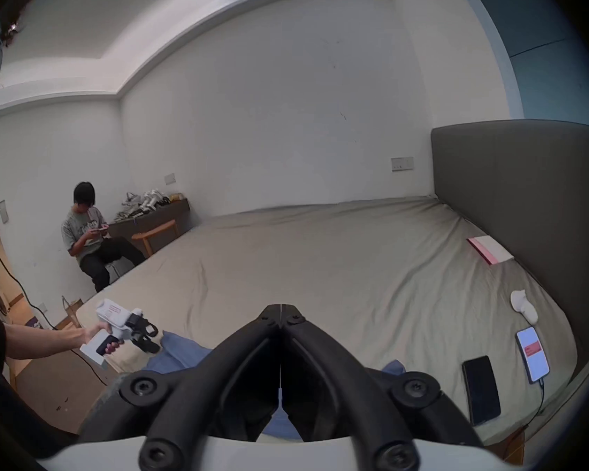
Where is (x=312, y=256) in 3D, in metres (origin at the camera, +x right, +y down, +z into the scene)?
(0.078, 0.091, 0.847)

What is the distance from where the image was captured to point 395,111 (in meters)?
1.114

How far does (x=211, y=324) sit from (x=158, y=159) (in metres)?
2.043

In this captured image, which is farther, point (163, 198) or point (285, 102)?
point (163, 198)

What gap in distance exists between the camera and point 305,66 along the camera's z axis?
1111 millimetres

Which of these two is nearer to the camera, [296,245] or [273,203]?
[296,245]

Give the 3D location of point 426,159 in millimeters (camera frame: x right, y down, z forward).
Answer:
(993, -543, 1198)

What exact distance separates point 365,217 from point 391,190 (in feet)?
1.479

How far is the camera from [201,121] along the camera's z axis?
1.455 metres

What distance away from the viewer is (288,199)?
159.6 centimetres

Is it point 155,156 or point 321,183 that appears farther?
point 155,156

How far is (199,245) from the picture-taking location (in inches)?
47.42

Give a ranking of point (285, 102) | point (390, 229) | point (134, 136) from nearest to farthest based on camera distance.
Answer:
point (390, 229), point (285, 102), point (134, 136)

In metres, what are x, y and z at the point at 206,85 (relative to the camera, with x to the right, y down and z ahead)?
(-0.773, -1.332, 1.302)

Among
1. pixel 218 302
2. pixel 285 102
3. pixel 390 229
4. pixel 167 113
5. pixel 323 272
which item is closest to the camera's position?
pixel 218 302

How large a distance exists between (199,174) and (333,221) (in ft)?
4.425

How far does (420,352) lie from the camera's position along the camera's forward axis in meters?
0.348

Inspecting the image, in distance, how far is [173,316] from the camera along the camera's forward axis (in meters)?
0.592

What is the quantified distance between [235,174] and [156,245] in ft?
3.126

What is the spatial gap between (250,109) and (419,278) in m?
1.576

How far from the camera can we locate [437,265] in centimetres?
59.7

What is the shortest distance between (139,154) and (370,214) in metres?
2.550

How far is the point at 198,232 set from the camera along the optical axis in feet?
4.798
